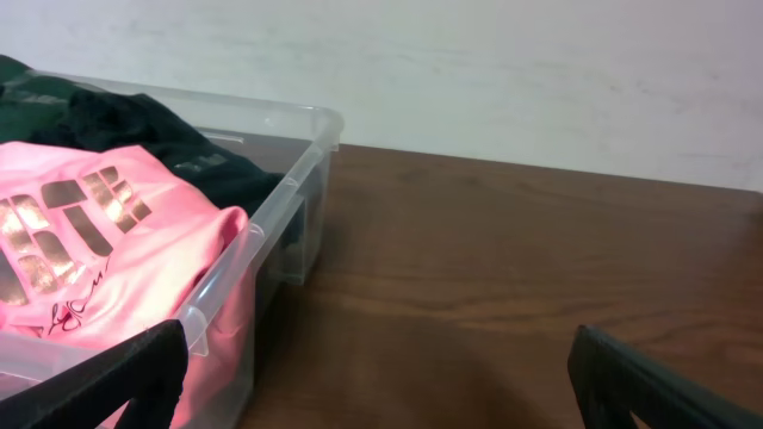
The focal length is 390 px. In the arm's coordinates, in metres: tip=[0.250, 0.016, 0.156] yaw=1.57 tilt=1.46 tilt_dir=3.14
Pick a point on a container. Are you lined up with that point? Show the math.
Container: pixel (281, 135)
Where the gripper would land if it went straight down: below the picture
Gap right in the picture ≈ -0.089 m
Gap up in the picture ≈ 0.274 m
Picture right, in the arm's axes = (cos(yaw), sin(yaw)) = (cos(1.57), sin(1.57)) = (0.001, 1.000)
Picture up, in the arm's axes = (-sin(yaw), cos(yaw)) = (-1.000, 0.001)
Move = gap right * picture right + gap up * picture up = -0.089 * (0.001, 1.000) + 0.274 * (-1.000, 0.001) = (-0.274, -0.089) m
Target = tip + move = (0.250, 0.016) + (-0.274, -0.089) = (-0.024, -0.073) m
Distance to move = sqrt((-0.274)^2 + (-0.089)^2) = 0.288 m
Lined up (within 0.02 m)? 0.288 >= 0.02, so no
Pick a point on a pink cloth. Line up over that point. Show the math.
Pink cloth: pixel (93, 243)
Where the gripper would land if it went straight down: below the picture
Gap right in the picture ≈ -0.151 m
Gap up in the picture ≈ 0.101 m
Picture right, in the arm's axes = (cos(yaw), sin(yaw)) = (cos(1.57), sin(1.57)) = (0.001, 1.000)
Picture up, in the arm's axes = (-sin(yaw), cos(yaw)) = (-1.000, 0.001)
Move = gap right * picture right + gap up * picture up = -0.151 * (0.001, 1.000) + 0.101 * (-1.000, 0.001) = (-0.101, -0.151) m
Target = tip + move = (0.250, 0.016) + (-0.101, -0.151) = (0.149, -0.135) m
Distance to move = sqrt((-0.101)^2 + (-0.151)^2) = 0.182 m
Lined up before the move (within 0.02 m)? 0.182 >= 0.02, so no
